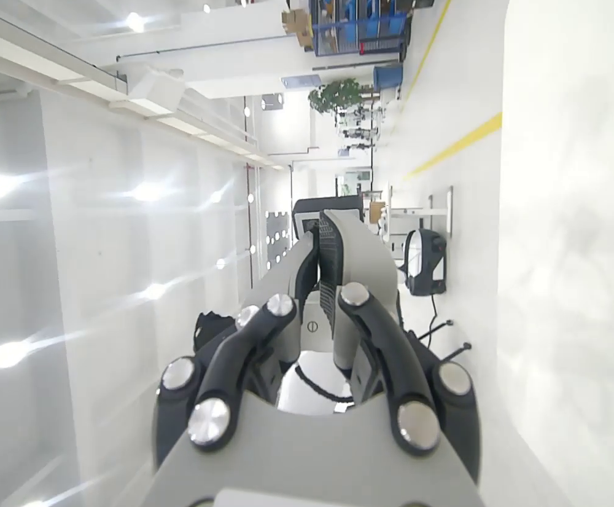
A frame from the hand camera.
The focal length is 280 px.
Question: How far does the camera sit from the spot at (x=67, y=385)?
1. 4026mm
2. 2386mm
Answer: 1

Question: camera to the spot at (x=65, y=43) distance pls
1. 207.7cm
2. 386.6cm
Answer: 2

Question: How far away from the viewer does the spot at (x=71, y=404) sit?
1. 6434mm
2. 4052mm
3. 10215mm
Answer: 2

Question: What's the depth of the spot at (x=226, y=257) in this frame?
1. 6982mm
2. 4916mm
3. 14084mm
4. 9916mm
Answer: 1

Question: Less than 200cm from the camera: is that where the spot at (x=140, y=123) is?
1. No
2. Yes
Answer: 1

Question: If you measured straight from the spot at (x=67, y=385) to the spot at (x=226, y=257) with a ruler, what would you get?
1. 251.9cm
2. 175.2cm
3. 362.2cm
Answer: 3

